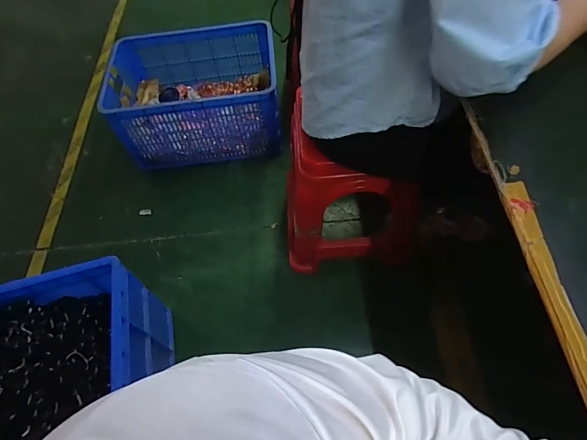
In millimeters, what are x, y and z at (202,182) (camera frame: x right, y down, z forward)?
(-340, -139, 1387)

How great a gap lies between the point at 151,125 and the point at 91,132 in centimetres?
41.2

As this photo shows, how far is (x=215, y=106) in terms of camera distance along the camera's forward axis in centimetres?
127.9

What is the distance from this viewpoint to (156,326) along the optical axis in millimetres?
1005

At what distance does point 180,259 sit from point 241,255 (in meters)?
0.206

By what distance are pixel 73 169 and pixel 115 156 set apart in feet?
0.629

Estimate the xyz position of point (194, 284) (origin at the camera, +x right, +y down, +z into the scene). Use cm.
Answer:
(-30.6, 19.9, 115.0)

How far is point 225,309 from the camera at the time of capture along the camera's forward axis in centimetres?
108.0

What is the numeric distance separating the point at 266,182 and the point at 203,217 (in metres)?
0.264

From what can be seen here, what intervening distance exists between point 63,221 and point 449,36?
137.5 cm

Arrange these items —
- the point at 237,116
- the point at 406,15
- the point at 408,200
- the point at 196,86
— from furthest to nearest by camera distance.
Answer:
the point at 196,86 → the point at 237,116 → the point at 408,200 → the point at 406,15

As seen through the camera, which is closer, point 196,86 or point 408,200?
point 408,200

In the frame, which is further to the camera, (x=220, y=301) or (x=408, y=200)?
(x=220, y=301)

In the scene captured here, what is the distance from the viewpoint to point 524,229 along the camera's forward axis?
0.444m

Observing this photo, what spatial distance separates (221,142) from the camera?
54.85 inches

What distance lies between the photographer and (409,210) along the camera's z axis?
3.264 feet

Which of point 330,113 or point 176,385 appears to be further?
point 330,113

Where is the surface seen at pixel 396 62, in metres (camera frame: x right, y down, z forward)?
(0.157, -0.240, 0.568)

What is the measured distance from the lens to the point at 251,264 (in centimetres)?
116.3

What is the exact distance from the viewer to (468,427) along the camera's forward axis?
0.284 m

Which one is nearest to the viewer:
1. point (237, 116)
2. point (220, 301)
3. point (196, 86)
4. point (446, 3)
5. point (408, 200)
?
point (446, 3)

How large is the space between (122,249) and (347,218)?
767 mm

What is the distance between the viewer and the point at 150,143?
4.434 feet
